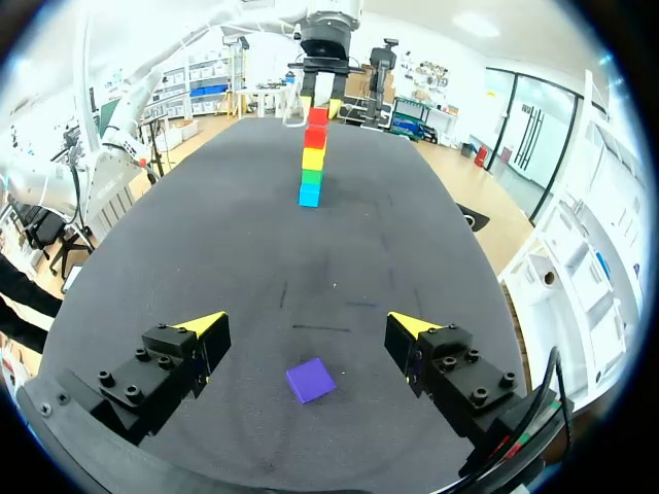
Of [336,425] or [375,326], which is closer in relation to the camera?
[336,425]

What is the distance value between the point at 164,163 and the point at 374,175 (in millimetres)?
2818

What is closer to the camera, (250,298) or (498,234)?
(250,298)

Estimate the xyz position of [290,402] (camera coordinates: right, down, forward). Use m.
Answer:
(-0.021, 0.142, 0.149)

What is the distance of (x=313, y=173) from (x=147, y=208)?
310mm

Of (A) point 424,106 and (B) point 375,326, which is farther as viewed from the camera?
(A) point 424,106

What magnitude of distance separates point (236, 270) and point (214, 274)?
0.027m

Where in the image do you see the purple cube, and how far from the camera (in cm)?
[309, 380], 14.3 cm

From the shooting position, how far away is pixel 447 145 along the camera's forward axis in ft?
12.689

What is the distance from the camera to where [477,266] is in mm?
291

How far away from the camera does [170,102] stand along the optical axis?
3.488 metres

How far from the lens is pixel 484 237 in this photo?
5.479 ft

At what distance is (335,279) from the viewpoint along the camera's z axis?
253 millimetres

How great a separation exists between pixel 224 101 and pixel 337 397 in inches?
204.65

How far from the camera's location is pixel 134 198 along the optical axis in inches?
64.77

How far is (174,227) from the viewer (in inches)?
11.25

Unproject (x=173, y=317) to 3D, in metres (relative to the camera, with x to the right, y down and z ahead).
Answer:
(-0.154, 0.084, 0.189)

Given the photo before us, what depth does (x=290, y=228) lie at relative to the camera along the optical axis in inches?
12.14
